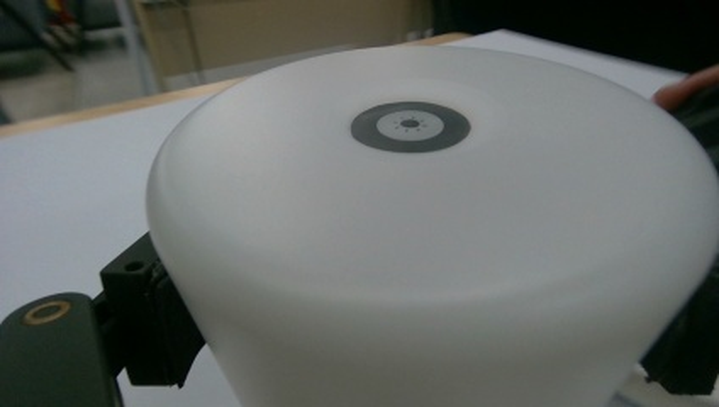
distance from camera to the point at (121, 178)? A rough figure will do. 27 cm.
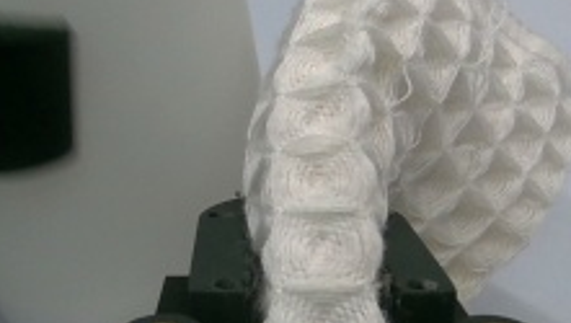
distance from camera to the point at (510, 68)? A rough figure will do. 13 cm.
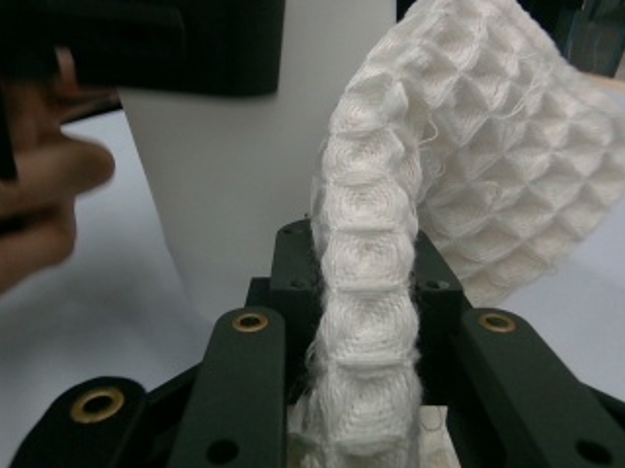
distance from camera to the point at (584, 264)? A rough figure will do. 21 cm.
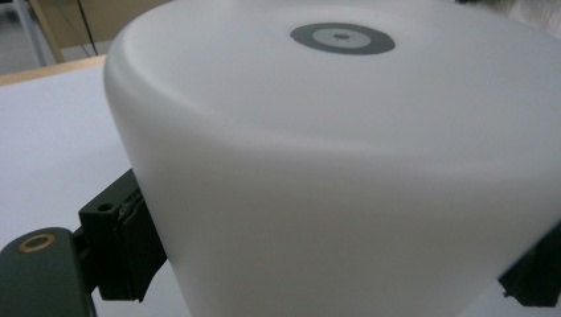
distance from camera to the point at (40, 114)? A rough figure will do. 25 cm.
